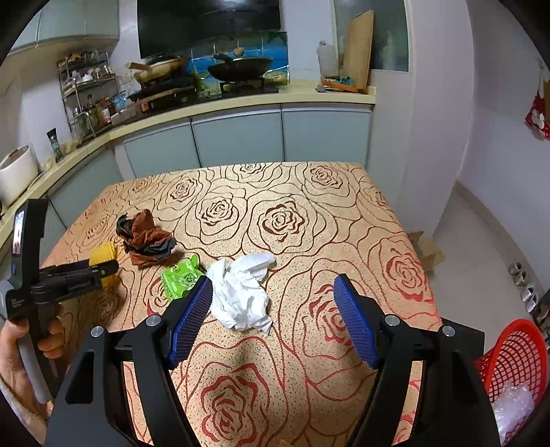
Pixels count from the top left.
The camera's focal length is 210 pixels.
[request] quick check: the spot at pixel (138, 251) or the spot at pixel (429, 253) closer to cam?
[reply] spot at pixel (138, 251)
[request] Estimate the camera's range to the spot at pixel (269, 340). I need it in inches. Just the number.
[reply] 6.2
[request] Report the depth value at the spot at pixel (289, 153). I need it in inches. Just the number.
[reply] 32.9
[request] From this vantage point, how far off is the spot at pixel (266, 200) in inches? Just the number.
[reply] 12.4
